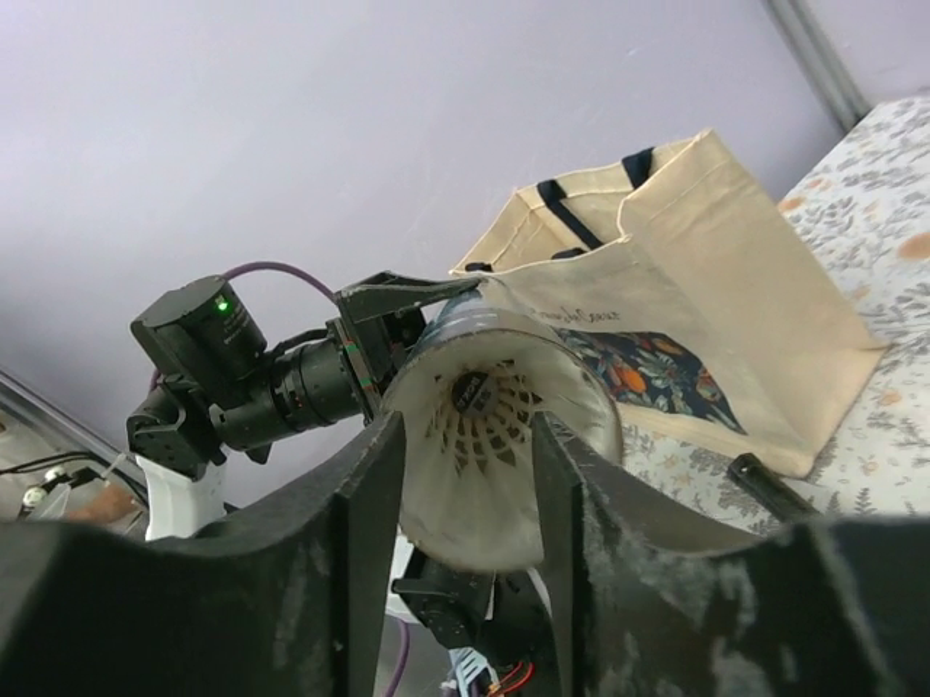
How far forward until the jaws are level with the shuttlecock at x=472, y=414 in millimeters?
19 millimetres

